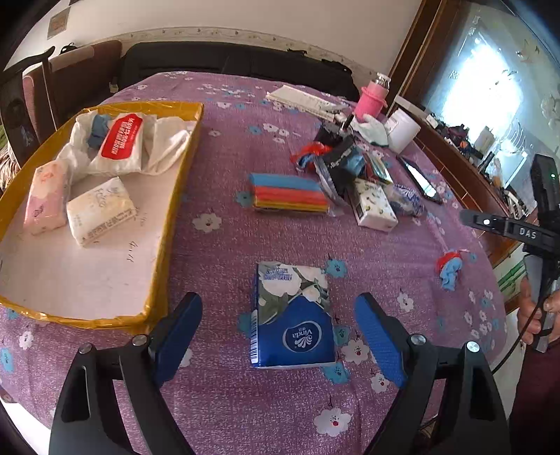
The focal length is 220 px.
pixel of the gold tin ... No gold tin visible
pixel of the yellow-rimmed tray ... <175, 196>
